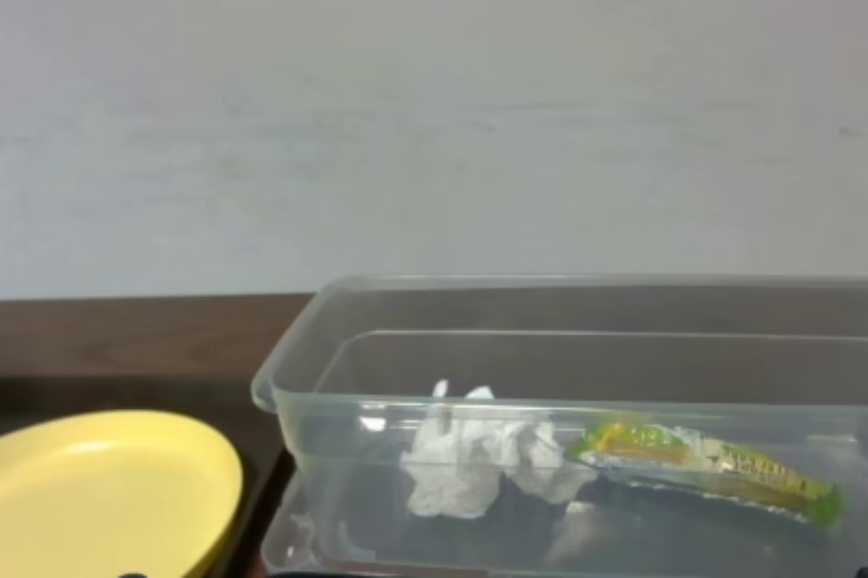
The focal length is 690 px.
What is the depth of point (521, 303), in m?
0.377
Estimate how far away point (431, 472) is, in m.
0.296
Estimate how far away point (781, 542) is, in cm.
30.5
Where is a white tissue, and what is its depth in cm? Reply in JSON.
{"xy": [463, 451], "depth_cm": 28.6}
